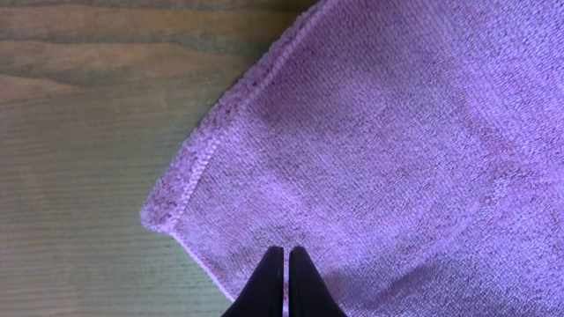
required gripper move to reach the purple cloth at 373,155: 0.043 m to the right, 0.014 m up, 0.052 m forward.
